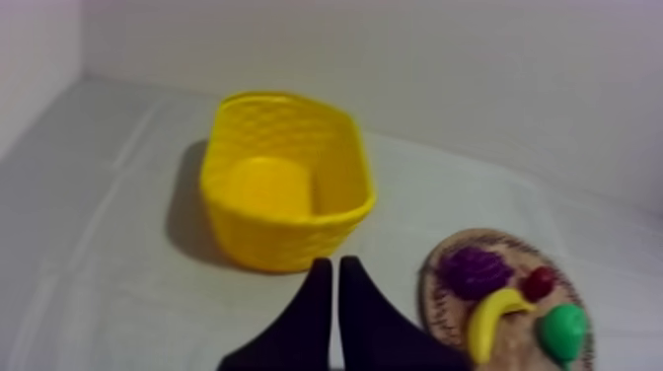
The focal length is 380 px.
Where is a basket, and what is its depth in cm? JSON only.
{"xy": [285, 183], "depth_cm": 56.4}
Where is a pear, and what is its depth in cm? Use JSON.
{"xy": [562, 330], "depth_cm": 43.1}
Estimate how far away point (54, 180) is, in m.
0.437
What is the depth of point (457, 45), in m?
0.627
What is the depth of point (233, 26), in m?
0.600
